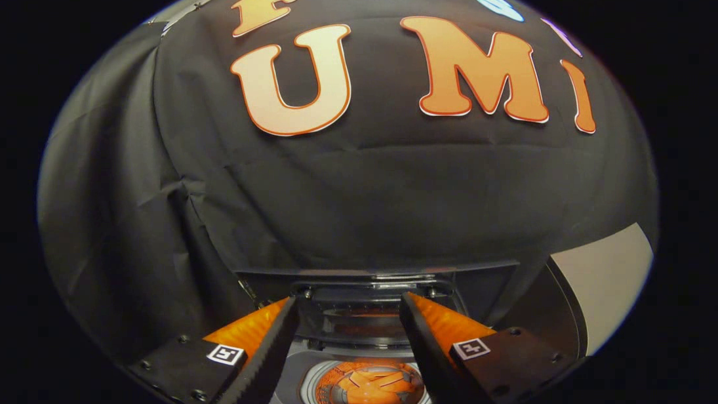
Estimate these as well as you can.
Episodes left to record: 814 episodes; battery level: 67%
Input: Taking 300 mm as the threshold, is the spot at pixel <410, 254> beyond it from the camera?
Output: yes
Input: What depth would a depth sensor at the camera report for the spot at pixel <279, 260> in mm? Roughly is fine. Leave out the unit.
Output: 754
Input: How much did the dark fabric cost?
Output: The photo can't show what the fabric cost.
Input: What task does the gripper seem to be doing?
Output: Possibly reaching for a round orange item
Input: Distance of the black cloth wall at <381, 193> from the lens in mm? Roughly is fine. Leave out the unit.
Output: 548
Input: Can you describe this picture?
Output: A fisheye view shows a gripper with two orange-and-black fingers in front of black cloth with large orange letters on it, and a round orange item at the bottom.
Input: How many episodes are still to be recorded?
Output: 814 episodes
